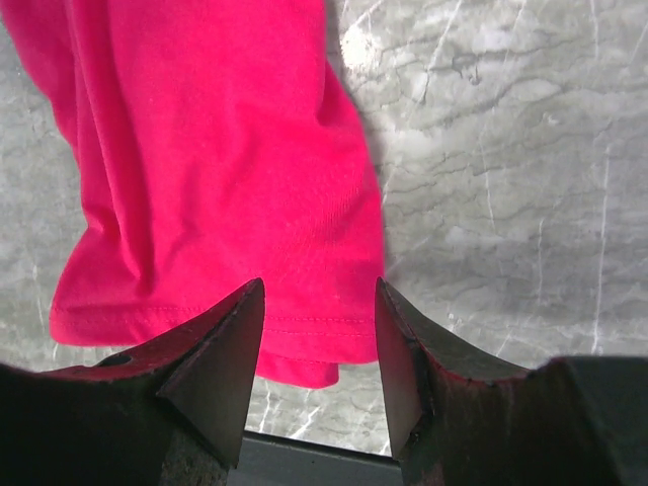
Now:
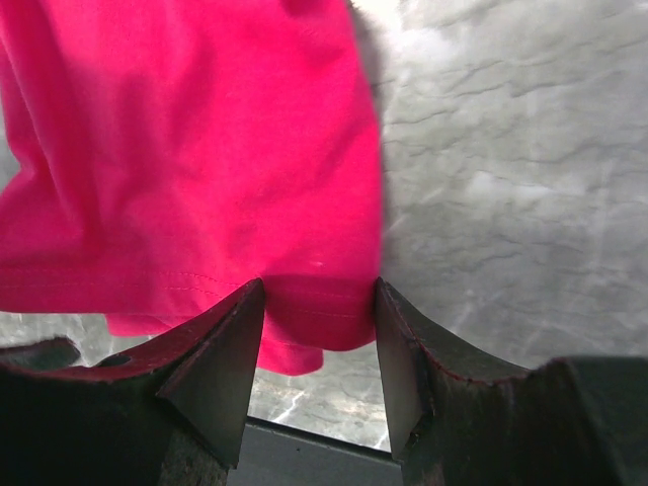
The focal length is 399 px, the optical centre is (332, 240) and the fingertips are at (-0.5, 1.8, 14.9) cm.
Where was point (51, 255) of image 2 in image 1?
[110, 297]
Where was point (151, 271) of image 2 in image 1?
[194, 308]
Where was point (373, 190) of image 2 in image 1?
[377, 240]
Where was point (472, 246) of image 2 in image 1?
[451, 280]
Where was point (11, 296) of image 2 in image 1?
[74, 332]
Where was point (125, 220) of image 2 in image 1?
[175, 266]
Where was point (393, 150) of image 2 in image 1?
[391, 211]
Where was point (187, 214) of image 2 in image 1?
[229, 261]
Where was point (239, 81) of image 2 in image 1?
[279, 164]
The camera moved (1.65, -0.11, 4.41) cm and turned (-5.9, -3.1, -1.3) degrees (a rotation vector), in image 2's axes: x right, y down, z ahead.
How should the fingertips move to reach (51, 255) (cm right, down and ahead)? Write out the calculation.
Same point in image 1: (110, 297)
Lens distortion: small
Corrected for the turn = (110, 297) rotated by (5.9, 3.1, 1.3) degrees = (138, 250)
Disparity in x = 138 − 51 = 87 px
Pixels from centre = 138 − 332 = -194 px
Depth = (focal length × move right − pixels from centre × move ahead) ÷ disparity = (399 × 1.65 − (-194) × 4.41) ÷ 87 = (658.35 − (-855.54)) ÷ 87 = 1513.89 ÷ 87 = 17.4 cm
Right of the camera ≈ -12.4 cm
Down from the camera ≈ 0.7 cm
From the fingertips = (right, down, depth) − fingertips = (-12.4, 0.7, 17.4) − (-0.5, 1.8, 14.9) = (-11.9, -1.1, 2.5) cm
Would closing now pinch that exact spot? no
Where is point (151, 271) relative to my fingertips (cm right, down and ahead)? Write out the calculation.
Same point in image 1: (194, 308)
Lens distortion: small
Corrected for the turn = (194, 308) rotated by (5.9, 3.1, 1.3) degrees = (218, 263)
Disparity in x = 218 − 151 = 67 px
Pixels from centre = 218 − 332 = -114 px
Depth = (focal length × move right − pixels from centre × move ahead) ÷ disparity = (399 × 1.65 − (-114) × 4.41) ÷ 67 = (658.35 − (-502.74)) ÷ 67 = 1161.09 ÷ 67 = 17.3 cm
Right of the camera = (x − centre x) × depth ÷ focal length = (151 − 332) × 17.3 ÷ 399 = -7.8 cm
Down from the camera = (y − centre y) × depth ÷ focal length = (271 − 240) × 17.3 ÷ 399 = 1.3 cm
From the fingertips = (right, down, depth) − fingertips = (-7.8, 1.3, 17.3) − (-0.5, 1.8, 14.9) = (-7.3, -0.5, 2.4) cm
Would closing now pinch that exact spot? no
